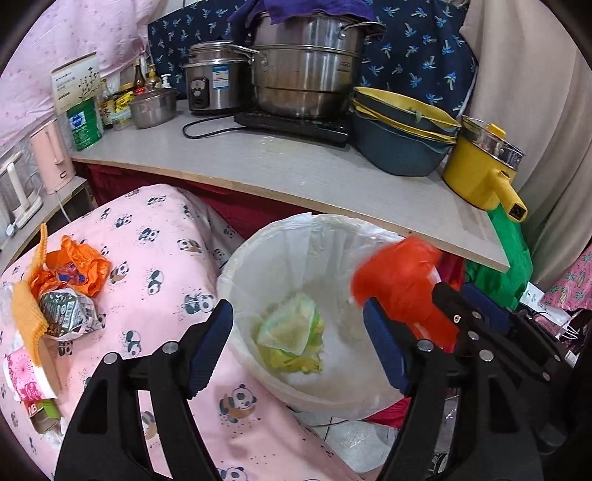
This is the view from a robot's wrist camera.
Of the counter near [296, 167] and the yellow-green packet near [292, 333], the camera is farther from the counter.
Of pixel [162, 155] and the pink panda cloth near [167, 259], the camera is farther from pixel [162, 155].
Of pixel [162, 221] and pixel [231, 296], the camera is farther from pixel [162, 221].
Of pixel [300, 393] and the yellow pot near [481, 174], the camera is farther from the yellow pot near [481, 174].
